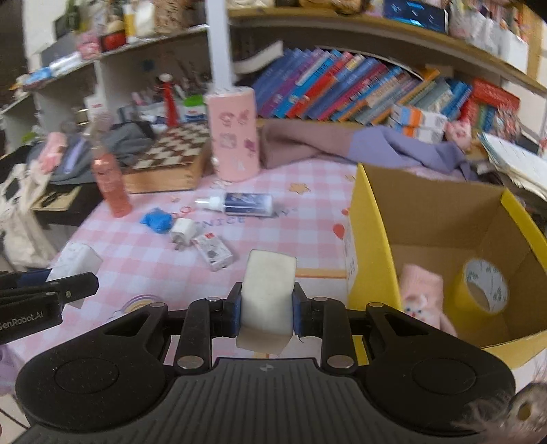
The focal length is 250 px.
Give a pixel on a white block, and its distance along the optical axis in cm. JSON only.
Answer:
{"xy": [268, 294], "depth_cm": 12.5}

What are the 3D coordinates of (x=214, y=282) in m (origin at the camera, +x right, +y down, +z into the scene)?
(-0.060, 0.067, 0.300)

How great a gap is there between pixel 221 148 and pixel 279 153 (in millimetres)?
130

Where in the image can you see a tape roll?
[485,290]

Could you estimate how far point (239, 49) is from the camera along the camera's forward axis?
664 mm

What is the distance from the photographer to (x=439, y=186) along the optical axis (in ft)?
0.856

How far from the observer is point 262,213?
37.8cm

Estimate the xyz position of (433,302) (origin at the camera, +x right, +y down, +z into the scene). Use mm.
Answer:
(191, 84, 233)

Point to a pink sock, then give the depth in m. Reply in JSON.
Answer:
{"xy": [422, 297], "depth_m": 0.237}

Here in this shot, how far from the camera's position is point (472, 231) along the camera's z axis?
28.8cm

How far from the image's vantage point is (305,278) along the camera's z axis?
0.301 m

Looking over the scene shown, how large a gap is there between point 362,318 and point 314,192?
365mm

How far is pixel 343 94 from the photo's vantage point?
1.850 ft

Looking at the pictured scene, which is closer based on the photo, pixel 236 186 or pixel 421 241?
pixel 421 241

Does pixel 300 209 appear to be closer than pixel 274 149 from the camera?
Yes

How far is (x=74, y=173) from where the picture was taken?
47.6 centimetres

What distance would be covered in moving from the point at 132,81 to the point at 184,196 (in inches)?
24.55

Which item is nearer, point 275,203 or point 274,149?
point 275,203

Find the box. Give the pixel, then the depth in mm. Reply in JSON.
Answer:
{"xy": [373, 219], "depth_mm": 206}

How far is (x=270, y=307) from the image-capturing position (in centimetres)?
12.0

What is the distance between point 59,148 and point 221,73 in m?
0.508
